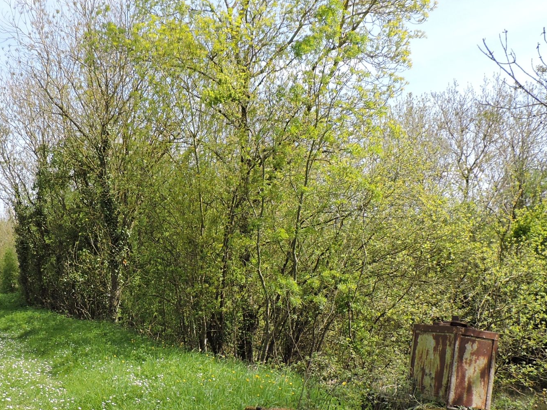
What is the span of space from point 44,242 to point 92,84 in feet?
25.7

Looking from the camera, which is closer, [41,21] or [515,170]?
[41,21]

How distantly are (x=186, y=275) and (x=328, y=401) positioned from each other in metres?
6.26

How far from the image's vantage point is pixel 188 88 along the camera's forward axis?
11.8m

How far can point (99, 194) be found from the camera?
17834 mm

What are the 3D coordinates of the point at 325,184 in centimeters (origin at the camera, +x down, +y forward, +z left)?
(-37, 1117, -98)

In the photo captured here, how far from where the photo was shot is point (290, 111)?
36.8ft

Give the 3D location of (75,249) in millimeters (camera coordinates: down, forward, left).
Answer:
(1731, 19864, 7726)

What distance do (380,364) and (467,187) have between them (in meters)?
14.1

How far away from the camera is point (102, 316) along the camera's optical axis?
18823 millimetres

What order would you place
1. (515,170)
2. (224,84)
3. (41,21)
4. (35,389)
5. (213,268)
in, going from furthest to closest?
1. (515,170)
2. (41,21)
3. (213,268)
4. (224,84)
5. (35,389)

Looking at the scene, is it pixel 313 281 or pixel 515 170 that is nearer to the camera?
pixel 313 281

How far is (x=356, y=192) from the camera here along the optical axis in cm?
1135

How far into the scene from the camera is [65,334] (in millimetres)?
14243

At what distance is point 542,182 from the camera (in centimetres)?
1978

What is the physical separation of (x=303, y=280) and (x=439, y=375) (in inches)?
213

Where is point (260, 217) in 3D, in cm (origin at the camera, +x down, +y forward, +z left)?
(28, 1113, 32)

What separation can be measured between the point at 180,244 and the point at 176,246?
9.2 inches

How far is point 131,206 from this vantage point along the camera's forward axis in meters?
17.6

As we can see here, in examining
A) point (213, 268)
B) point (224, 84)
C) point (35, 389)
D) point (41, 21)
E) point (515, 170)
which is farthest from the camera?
point (515, 170)

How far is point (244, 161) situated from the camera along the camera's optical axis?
11183 millimetres

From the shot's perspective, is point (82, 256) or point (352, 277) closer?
point (352, 277)

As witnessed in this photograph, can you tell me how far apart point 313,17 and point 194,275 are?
20.0 ft
